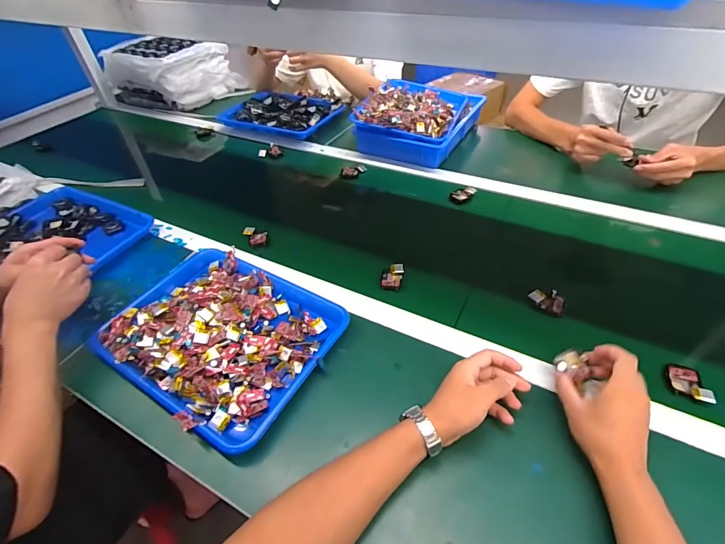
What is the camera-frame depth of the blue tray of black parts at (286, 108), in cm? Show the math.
Edges: (216, 119), (345, 107)
True size parallel to the image plane: about 39.6 cm
Size in pixels = sqrt((345 - 216)^2 + (119 - 107)^2) = 130 px
Focal length: about 380 px
Depth = focal length * true size / size in pixels = 380 * 39.6 / 130 = 115.8 cm
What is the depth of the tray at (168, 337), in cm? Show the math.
Edges: (121, 310), (269, 427)
True size parallel to the image plane: about 29.0 cm
Size in pixels = sqrt((269 - 121)^2 + (427 - 310)^2) = 189 px
Depth = focal length * true size / size in pixels = 380 * 29.0 / 189 = 58.3 cm
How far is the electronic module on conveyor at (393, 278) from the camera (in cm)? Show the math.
Edges: (394, 263), (394, 290)
True size parallel to the image plane: about 4.8 cm
Size in pixels = 290 - 263 = 27 px
Depth = focal length * true size / size in pixels = 380 * 4.8 / 27 = 67.6 cm
